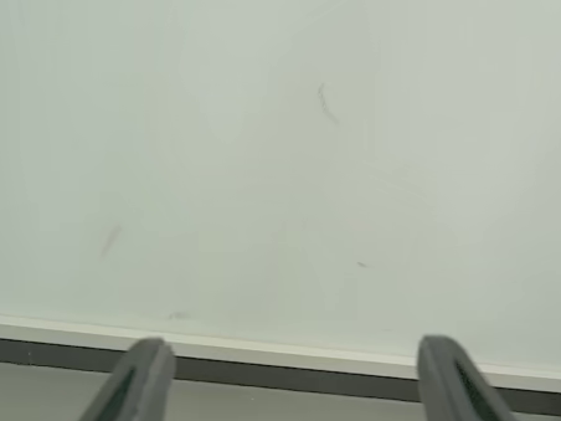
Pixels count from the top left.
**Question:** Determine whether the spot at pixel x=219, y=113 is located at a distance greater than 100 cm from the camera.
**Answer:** nope

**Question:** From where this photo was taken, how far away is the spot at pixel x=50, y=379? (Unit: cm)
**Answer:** 72.6 cm

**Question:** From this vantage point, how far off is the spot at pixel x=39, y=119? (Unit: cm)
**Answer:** 60.8 cm

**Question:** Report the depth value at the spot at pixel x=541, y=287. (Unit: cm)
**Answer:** 69.8 cm

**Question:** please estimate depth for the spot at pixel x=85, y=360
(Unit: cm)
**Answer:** 73.9 cm

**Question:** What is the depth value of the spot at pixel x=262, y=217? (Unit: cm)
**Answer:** 65.7 cm

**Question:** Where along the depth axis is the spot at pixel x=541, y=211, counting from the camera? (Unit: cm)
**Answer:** 65.4 cm

